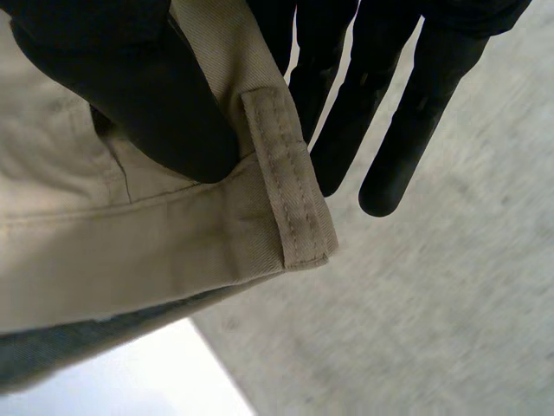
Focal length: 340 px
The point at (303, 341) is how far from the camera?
642 millimetres
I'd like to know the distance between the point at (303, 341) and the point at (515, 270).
379 millimetres
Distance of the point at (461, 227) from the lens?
577 millimetres
